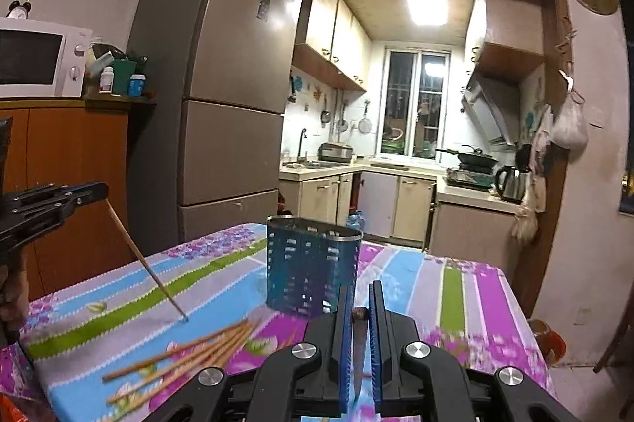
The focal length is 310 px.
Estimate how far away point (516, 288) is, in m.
1.484
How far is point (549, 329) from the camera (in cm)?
108.5
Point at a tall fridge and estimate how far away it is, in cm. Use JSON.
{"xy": [215, 29], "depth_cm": 80.4}
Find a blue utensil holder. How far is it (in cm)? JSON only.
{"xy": [311, 256], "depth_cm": 41.7}
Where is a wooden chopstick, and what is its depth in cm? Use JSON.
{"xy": [198, 341], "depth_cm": 33.6}
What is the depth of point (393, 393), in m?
0.061
